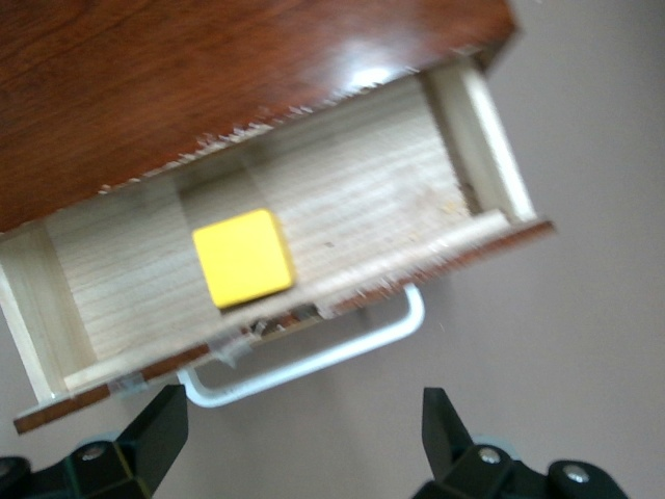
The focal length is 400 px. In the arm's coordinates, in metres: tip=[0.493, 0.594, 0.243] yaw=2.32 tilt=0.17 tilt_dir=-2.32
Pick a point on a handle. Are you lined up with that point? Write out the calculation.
Handle: pixel (321, 359)
Where the gripper would land: (319, 352)
Error right in the picture ≈ 0.002 m
Error up in the picture ≈ -0.004 m
Picture right, in the arm's axes = (cos(yaw), sin(yaw)) = (cos(2.32), sin(2.32)) = (-0.681, 0.732)
Picture up, in the arm's axes = (-sin(yaw), cos(yaw)) = (-0.732, -0.681)
Move = error right * picture right + error up * picture up = 0.002 * (-0.681, 0.732) + (-0.004) * (-0.732, -0.681) = (0.002, 0.004) m
Target = tip + move = (0.493, 0.594) + (0.002, 0.004) = (0.495, 0.598) m
Distance to move = sqrt(0.002^2 + 0.004^2) = 0.004 m
Lined up (within 0.02 m)? 0.004 < 0.02, so yes
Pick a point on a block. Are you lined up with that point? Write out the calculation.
Block: pixel (241, 257)
Where the gripper would land: (319, 352)
Error right in the picture ≈ -0.044 m
Error up in the picture ≈ 0.060 m
Picture right, in the arm's axes = (cos(yaw), sin(yaw)) = (cos(2.32), sin(2.32)) = (-0.681, 0.732)
Picture up, in the arm's axes = (-sin(yaw), cos(yaw)) = (-0.732, -0.681)
Move = error right * picture right + error up * picture up = -0.044 * (-0.681, 0.732) + 0.060 * (-0.732, -0.681) = (-0.014, -0.073) m
Target = tip + move = (0.493, 0.594) + (-0.014, -0.073) = (0.479, 0.521) m
Distance to move = sqrt((-0.014)^2 + (-0.073)^2) = 0.074 m
Lined up (within 0.02 m)? 0.074 >= 0.02, so no
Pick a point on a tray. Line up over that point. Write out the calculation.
Tray: pixel (365, 198)
Where the gripper would land: (319, 352)
Error right in the picture ≈ 0.033 m
Error up in the picture ≈ 0.103 m
Picture right, in the arm's axes = (cos(yaw), sin(yaw)) = (cos(2.32), sin(2.32)) = (-0.681, 0.732)
Picture up, in the arm's axes = (-sin(yaw), cos(yaw)) = (-0.732, -0.681)
Move = error right * picture right + error up * picture up = 0.033 * (-0.681, 0.732) + 0.103 * (-0.732, -0.681) = (-0.098, -0.046) m
Target = tip + move = (0.493, 0.594) + (-0.098, -0.046) = (0.395, 0.548) m
Distance to move = sqrt((-0.098)^2 + (-0.046)^2) = 0.108 m
Lined up before the move (within 0.02 m)? 0.108 >= 0.02, so no
